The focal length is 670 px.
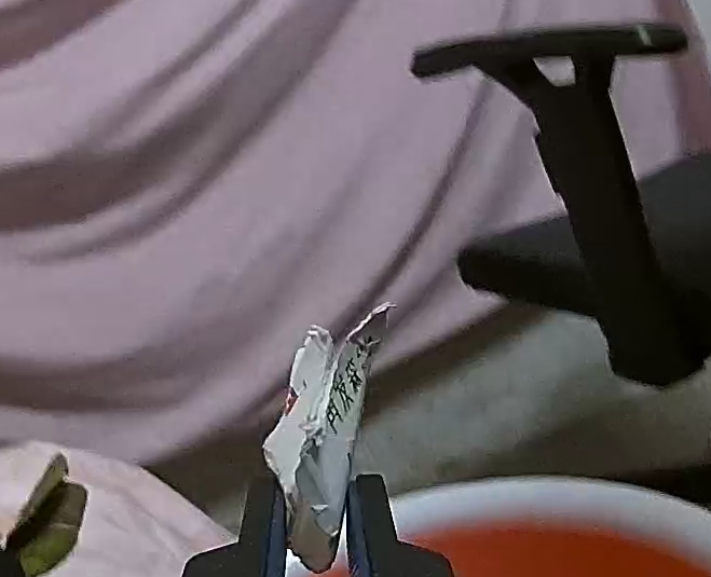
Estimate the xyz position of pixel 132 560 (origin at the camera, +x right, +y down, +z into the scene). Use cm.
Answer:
(-11.4, 14.0, 30.9)

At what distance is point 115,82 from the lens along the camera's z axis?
90.2 centimetres

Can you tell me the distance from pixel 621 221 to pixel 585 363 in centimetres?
83.8

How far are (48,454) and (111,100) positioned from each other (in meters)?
0.658

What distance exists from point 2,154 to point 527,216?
832 mm

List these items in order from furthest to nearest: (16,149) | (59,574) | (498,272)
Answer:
(16,149), (498,272), (59,574)

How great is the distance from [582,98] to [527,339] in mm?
803

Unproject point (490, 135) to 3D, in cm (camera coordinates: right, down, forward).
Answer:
(21.3, -24.0, 101.0)

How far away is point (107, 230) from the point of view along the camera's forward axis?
37.74 inches

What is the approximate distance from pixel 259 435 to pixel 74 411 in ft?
1.004

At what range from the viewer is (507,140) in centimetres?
102.4

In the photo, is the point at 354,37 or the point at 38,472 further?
the point at 354,37

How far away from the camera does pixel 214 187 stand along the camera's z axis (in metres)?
0.981

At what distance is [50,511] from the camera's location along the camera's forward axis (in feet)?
0.476

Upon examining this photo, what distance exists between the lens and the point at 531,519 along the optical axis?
0.996 feet

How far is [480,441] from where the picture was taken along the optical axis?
1201 millimetres

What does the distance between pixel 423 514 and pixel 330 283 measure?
0.699 metres

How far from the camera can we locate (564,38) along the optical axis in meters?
0.391

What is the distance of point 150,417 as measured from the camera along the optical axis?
1.010 m

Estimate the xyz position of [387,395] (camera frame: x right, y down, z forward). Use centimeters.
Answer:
(5.7, 18.6, 114.9)

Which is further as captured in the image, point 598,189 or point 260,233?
point 260,233

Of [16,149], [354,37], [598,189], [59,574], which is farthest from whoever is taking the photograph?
[354,37]
